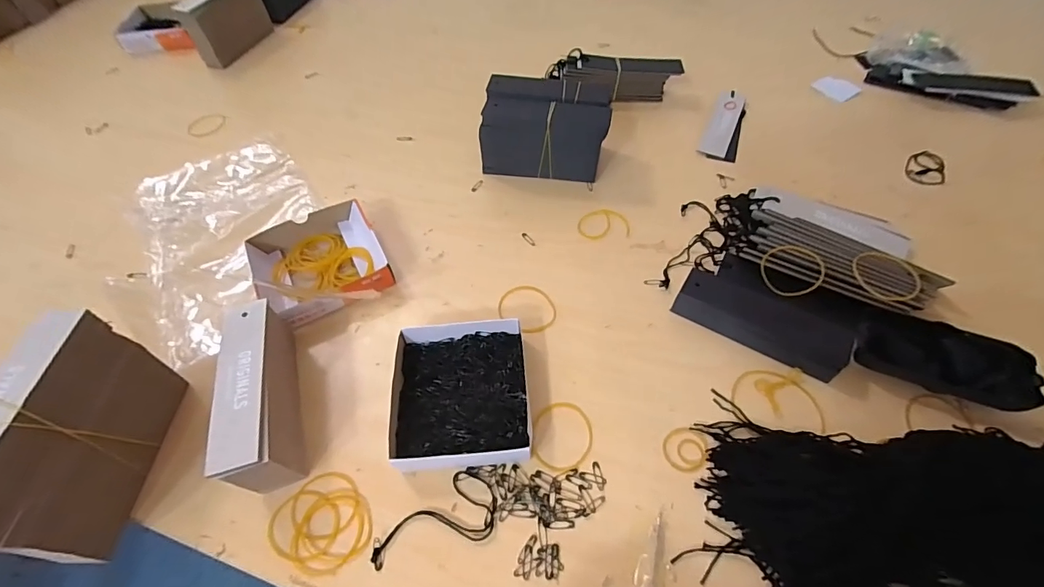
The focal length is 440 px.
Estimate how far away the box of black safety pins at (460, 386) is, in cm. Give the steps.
Edge pixels: (460, 322), (460, 467)
Real size ≈ 11.0 cm
Size in pixels = 467 − 322 = 145 px
Depth = focal length × real size / size in pixels = 440 × 11.0 / 145 = 33.4 cm
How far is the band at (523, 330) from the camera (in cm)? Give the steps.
Edge pixels: (497, 309), (557, 309)
Real size ≈ 5.2 cm
Size in pixels = 557 − 497 = 60 px
Depth = focal length × real size / size in pixels = 440 × 5.2 / 60 = 38.1 cm
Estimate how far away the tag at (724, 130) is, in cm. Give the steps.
Edge pixels: (731, 90), (717, 160)
Real size ≈ 8.5 cm
Size in pixels = √((731 − 717)² + (160 − 90)²) = 71 px
Depth = focal length × real size / size in pixels = 440 × 8.5 / 71 = 52.7 cm
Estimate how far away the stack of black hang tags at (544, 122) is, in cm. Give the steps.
Edge pixels: (479, 128), (609, 128)
Real size ≈ 14.0 cm
Size in pixels = 609 − 479 = 130 px
Depth = focal length × real size / size in pixels = 440 × 14.0 / 130 = 47.4 cm
